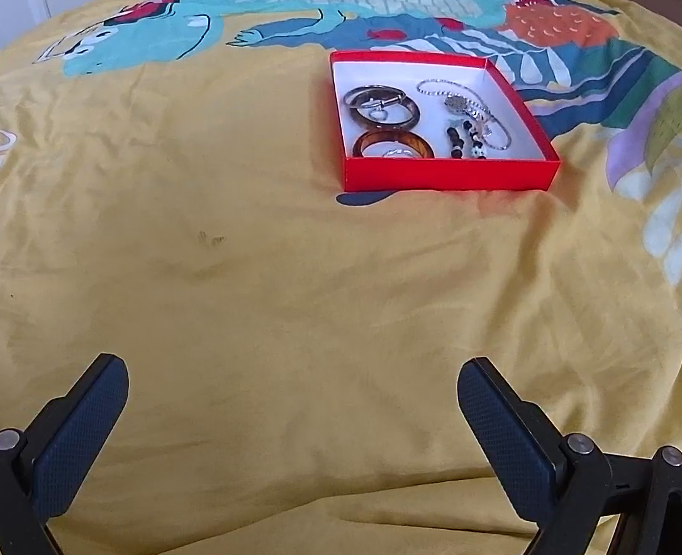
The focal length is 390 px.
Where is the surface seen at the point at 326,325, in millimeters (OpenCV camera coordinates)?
(-9, 30, 242)

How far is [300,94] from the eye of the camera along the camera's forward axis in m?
0.399

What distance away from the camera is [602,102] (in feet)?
1.327

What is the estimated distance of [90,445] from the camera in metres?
0.075

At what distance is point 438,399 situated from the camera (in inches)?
8.45

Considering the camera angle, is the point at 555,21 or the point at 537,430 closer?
the point at 537,430

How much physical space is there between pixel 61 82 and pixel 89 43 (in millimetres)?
187

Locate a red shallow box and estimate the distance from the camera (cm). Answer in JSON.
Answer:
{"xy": [448, 179], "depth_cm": 31.1}

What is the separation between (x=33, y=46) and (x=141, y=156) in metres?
0.782

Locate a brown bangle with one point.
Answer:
(393, 146)

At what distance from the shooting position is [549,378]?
22.2 centimetres

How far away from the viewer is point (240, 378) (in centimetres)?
21.9

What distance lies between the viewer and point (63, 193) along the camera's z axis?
0.309 m

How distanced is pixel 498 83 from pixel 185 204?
1.222 ft

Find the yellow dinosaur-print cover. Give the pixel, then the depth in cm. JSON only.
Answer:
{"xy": [222, 271], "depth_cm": 26.3}

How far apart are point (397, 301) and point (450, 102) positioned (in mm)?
272

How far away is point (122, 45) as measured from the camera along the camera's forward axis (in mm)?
524

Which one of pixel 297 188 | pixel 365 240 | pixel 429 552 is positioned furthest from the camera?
pixel 297 188

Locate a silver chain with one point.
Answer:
[467, 107]

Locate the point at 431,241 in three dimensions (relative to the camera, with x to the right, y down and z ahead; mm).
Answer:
(68, -26, 284)

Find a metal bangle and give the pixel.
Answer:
(379, 101)

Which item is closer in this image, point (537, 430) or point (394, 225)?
point (537, 430)
